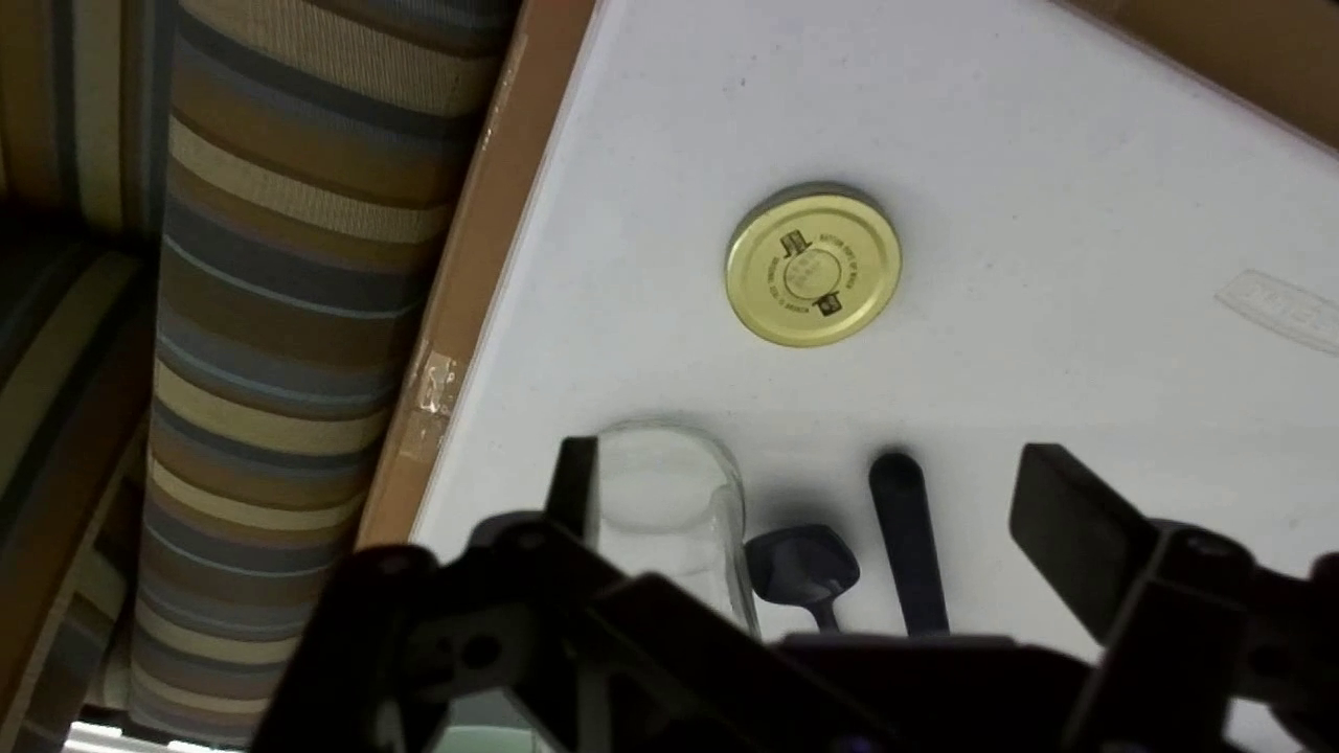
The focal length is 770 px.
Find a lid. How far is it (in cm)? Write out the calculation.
Pixel: (816, 252)
Edges: (727, 266), (900, 266)
Apparent size = 900 - 727 = 173 px
Physical size ≈ 6.7 cm
Distance from the camera = focal length · physical size / apparent size = 770 · 6.7 / 173 = 29.8 cm
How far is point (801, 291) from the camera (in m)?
0.303
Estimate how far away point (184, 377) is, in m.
0.399
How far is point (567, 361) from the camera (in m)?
0.329
